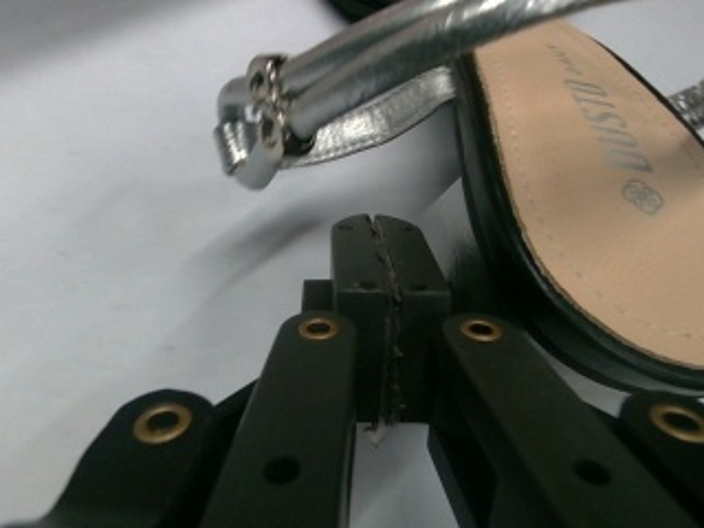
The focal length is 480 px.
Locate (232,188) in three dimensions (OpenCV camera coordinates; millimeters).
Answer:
(-32, -20, 128)

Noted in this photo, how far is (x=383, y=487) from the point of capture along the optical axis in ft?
0.328

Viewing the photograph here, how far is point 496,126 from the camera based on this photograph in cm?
9.6

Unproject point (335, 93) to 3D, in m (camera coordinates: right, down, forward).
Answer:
(-0.003, -0.027, 0.076)

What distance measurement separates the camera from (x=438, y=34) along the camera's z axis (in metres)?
0.070

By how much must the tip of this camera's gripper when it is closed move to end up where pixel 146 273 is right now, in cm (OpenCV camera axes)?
(-5.6, 0.0, 0.0)

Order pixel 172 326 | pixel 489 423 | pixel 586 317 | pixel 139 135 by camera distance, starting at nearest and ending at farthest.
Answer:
pixel 489 423
pixel 586 317
pixel 172 326
pixel 139 135

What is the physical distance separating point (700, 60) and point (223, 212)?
209 mm

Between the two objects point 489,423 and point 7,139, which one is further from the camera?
point 7,139

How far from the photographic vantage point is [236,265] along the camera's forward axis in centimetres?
11.7

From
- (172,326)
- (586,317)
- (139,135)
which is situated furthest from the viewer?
(139,135)

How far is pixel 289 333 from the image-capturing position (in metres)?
0.074

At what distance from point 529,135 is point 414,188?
43 mm

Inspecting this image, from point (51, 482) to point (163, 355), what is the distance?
3.1cm

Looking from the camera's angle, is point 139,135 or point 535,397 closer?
point 535,397

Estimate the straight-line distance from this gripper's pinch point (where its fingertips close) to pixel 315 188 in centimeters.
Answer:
3.6

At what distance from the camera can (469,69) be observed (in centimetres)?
10.5

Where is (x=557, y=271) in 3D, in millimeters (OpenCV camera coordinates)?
(36, 1, 85)

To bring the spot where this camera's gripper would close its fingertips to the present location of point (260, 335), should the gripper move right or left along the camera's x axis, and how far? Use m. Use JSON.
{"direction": "left", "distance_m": 0.028}

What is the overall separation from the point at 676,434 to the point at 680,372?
0.026 metres

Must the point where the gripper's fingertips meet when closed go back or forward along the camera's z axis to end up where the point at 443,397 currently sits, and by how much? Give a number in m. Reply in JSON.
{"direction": "back", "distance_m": 0.035}

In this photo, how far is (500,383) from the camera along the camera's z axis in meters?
0.063

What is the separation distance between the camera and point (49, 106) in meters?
0.129

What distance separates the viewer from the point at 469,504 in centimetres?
6.8

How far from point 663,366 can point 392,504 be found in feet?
0.189

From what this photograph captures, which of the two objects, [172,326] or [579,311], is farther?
[172,326]

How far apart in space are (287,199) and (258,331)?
0.126ft
